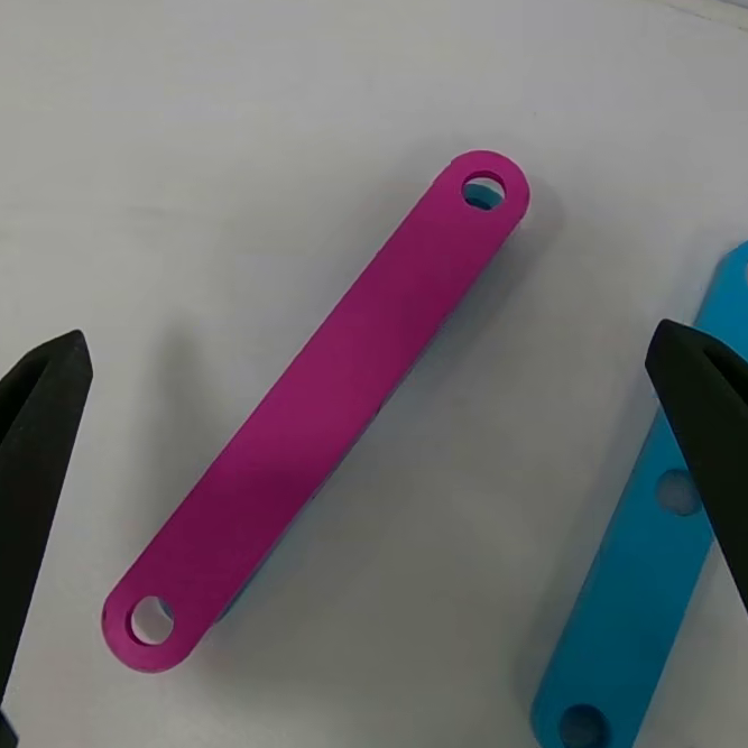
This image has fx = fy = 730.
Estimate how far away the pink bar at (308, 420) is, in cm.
15.3
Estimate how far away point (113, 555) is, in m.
0.16
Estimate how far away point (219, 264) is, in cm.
17.2
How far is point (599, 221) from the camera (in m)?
0.17
